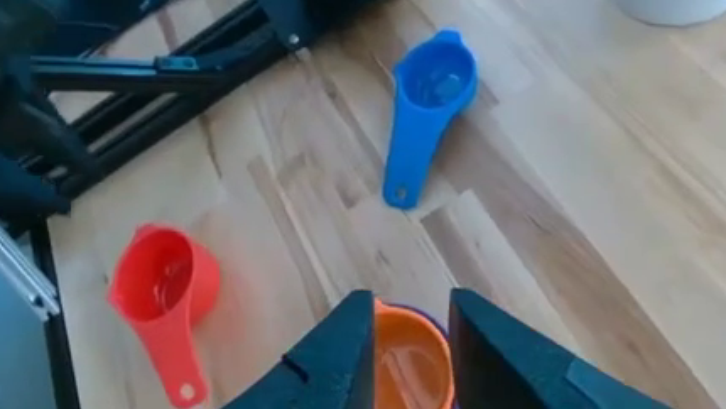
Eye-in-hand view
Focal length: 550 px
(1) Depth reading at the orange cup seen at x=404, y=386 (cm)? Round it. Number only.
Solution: 35
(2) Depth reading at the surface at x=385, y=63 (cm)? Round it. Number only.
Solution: 48
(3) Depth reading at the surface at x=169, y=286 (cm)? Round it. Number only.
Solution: 45
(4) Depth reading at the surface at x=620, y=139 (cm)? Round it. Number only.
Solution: 38
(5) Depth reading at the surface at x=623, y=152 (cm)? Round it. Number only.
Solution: 37
